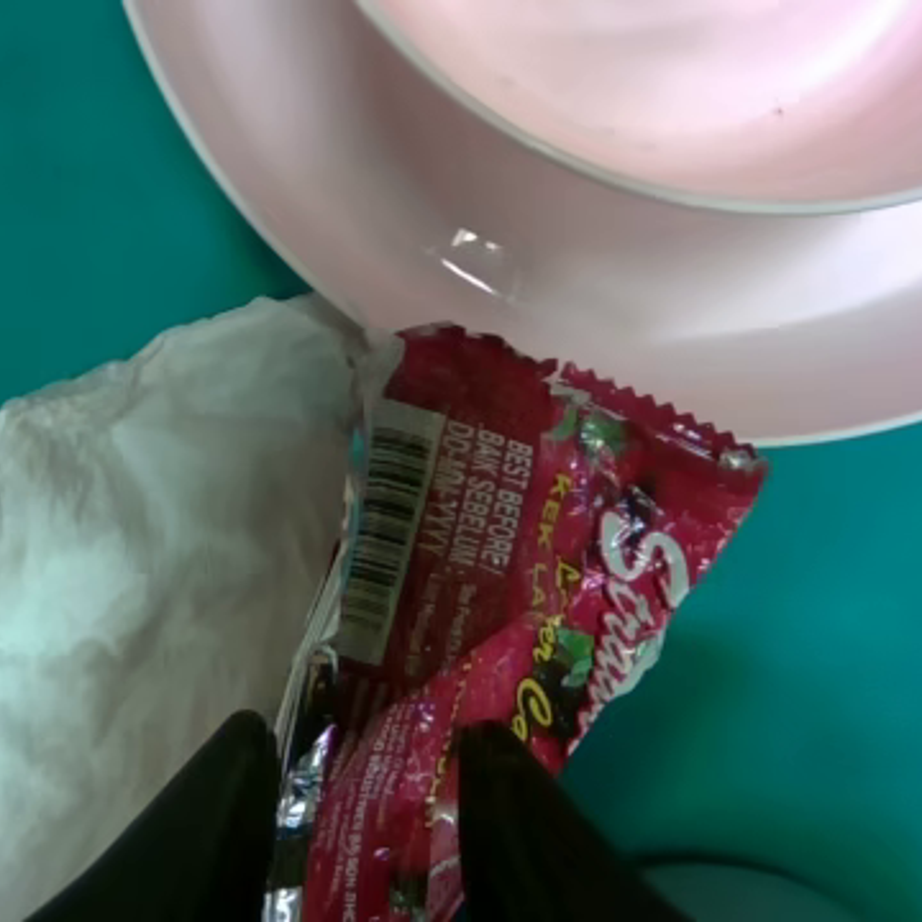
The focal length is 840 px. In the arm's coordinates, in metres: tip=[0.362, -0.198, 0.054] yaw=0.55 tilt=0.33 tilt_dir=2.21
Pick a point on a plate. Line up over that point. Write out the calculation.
Plate: at (815, 329)
Where the gripper would land: (365, 736)
Offset right in the picture ~ 0.069 m
Offset up in the picture ~ 0.051 m
Picture right, in the arm's axes = (cos(yaw), sin(yaw)) = (cos(0.55), sin(0.55)) = (0.853, 0.523)
Picture up, in the arm's axes = (-sin(yaw), cos(yaw)) = (-0.523, 0.853)
Move = offset right * picture right + offset up * picture up = 0.069 * (0.853, 0.523) + 0.051 * (-0.523, 0.853) = (0.032, 0.080) m
Goal = tip + move = (0.362, -0.198) + (0.032, 0.080) = (0.394, -0.118) m
Length of the move = sqrt(0.032**2 + 0.080**2) = 0.086 m
Lined up before the move (within 0.02 m)? 0.086 >= 0.02, so no
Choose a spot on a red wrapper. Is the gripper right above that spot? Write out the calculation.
Red wrapper: at (554, 500)
Where the gripper would land: (365, 736)
Offset right in the picture ~ 0.024 m
Offset up in the picture ~ 0.028 m
Picture right, in the arm's axes = (cos(yaw), sin(yaw)) = (cos(0.55), sin(0.55)) = (0.853, 0.523)
Picture up, in the arm's axes = (-sin(yaw), cos(yaw)) = (-0.523, 0.853)
Move = offset right * picture right + offset up * picture up = 0.024 * (0.853, 0.523) + 0.028 * (-0.523, 0.853) = (0.006, 0.036) m
Goal = tip + move = (0.362, -0.198) + (0.006, 0.036) = (0.368, -0.162) m
Length of the move = sqrt(0.006**2 + 0.036**2) = 0.036 m
Lined up (within 0.02 m)? 0.036 >= 0.02, so no
